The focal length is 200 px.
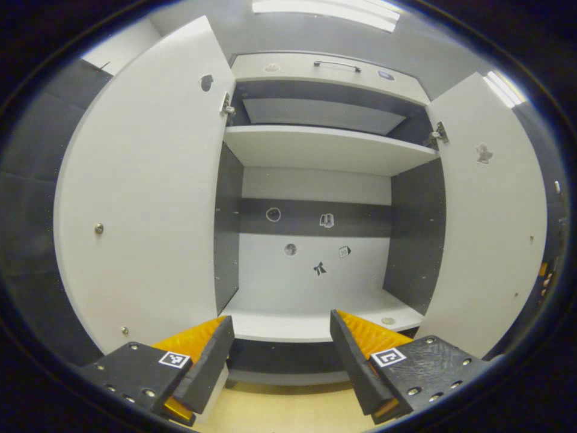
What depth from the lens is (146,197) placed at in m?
0.156

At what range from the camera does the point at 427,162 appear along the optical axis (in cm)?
40.9

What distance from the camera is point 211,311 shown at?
12.55 inches

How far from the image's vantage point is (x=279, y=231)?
0.607 m

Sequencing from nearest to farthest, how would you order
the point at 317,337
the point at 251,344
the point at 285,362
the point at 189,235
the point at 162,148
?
the point at 162,148 < the point at 189,235 < the point at 317,337 < the point at 285,362 < the point at 251,344

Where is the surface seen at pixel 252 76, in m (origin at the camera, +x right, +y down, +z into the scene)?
(-0.079, -0.385, 0.338)

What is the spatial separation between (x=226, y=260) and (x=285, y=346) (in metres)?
0.400

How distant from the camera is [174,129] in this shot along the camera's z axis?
0.183 metres

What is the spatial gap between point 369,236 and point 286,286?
0.344 metres

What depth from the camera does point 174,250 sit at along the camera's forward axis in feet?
0.690

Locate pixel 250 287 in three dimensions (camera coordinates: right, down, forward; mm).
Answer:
(-124, 266, 589)

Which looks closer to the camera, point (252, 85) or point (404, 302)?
point (252, 85)

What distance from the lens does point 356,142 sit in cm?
38.0

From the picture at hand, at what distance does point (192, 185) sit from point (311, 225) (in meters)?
0.430

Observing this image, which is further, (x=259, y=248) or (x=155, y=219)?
(x=259, y=248)

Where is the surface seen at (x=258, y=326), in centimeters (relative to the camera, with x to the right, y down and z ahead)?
(-6.2, 27.6, 35.9)

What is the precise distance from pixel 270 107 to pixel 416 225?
0.586 metres

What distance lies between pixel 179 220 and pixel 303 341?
0.346m

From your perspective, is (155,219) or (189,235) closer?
(155,219)

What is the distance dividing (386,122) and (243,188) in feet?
1.828

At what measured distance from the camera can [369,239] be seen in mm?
621

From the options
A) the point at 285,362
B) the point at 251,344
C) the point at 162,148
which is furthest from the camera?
the point at 251,344

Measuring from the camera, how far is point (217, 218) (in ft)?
1.240
